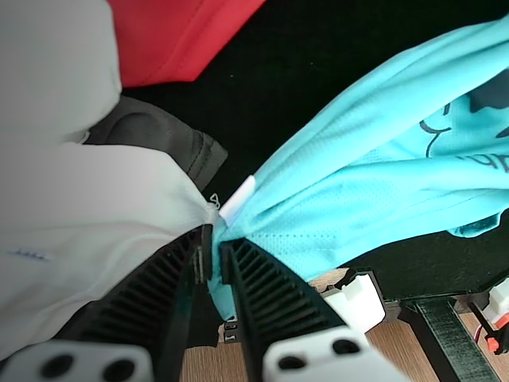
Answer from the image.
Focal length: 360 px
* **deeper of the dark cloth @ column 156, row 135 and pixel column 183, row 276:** the dark cloth @ column 156, row 135
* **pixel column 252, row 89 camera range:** 16.9 cm
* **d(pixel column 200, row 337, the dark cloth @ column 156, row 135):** 19.5 cm
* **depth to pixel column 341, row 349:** 8.0 cm
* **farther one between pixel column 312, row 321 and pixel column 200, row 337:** pixel column 200, row 337
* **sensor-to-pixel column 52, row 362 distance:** 7.0 cm
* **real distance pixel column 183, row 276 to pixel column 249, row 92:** 9.8 cm
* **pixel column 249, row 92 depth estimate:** 17.0 cm
